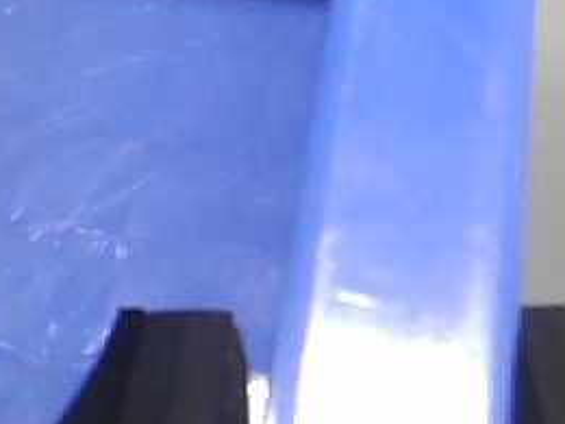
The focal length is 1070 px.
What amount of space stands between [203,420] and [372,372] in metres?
0.02

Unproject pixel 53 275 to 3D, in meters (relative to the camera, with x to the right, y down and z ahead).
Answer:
(-0.058, 0.015, 0.282)

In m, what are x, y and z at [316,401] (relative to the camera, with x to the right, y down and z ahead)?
(0.003, 0.017, 0.102)

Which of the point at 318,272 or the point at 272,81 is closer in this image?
the point at 318,272

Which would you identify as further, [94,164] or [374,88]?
[94,164]

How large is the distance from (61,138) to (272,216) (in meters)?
0.06

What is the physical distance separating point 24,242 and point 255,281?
61 millimetres

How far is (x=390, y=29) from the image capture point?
0.392 feet

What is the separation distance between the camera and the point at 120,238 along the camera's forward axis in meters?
0.28

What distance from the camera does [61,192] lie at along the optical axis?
0.952 ft

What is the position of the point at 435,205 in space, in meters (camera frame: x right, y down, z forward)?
(0.016, -0.001, 0.110)

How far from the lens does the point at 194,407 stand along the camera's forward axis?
9.6 centimetres

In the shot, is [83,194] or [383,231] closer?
[383,231]

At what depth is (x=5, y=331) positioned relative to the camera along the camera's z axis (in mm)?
279

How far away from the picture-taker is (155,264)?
28.0 centimetres

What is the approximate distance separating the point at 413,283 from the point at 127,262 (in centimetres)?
18.3

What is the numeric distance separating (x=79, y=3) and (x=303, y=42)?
68 mm

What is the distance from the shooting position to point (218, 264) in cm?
28.0

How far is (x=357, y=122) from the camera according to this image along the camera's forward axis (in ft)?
0.38

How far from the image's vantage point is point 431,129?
11.4cm
